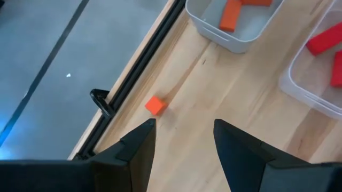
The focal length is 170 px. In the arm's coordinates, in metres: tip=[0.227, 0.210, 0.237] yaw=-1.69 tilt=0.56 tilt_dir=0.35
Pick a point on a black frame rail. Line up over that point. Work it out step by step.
Black frame rail: at (136, 74)
Going straight down, the gripper lands at: (212, 123)
Error right in the image ~ -0.163 m
Error up in the image ~ 0.111 m
Image right, in the arm's axes = (cos(yaw), sin(yaw)) = (cos(-1.69), sin(-1.69)) = (-0.119, -0.993)
Image up, in the arm's axes = (-sin(yaw), cos(yaw)) = (0.993, -0.119)
Move = error right * image right + error up * image up = -0.163 * (-0.119, -0.993) + 0.111 * (0.993, -0.119) = (0.130, 0.149) m
Goal = tip + move = (0.227, 0.210) + (0.130, 0.149) = (0.357, 0.359) m
Length of the move = sqrt(0.130**2 + 0.149**2) = 0.198 m
Lined up before moving (within 0.02 m)? 0.198 >= 0.02, so no
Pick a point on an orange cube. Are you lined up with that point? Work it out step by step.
Orange cube: at (155, 105)
Going straight down, the gripper lands at: (212, 123)
Error right in the image ~ -0.111 m
Error up in the image ~ 0.037 m
Image right, in the arm's axes = (cos(yaw), sin(yaw)) = (cos(-1.69), sin(-1.69)) = (-0.119, -0.993)
Image up, in the arm's axes = (-sin(yaw), cos(yaw)) = (0.993, -0.119)
Move = error right * image right + error up * image up = -0.111 * (-0.119, -0.993) + 0.037 * (0.993, -0.119) = (0.050, 0.106) m
Goal = tip + move = (0.227, 0.210) + (0.050, 0.106) = (0.277, 0.316) m
Length of the move = sqrt(0.050**2 + 0.106**2) = 0.117 m
Lined up (within 0.02 m)? 0.117 >= 0.02, so no
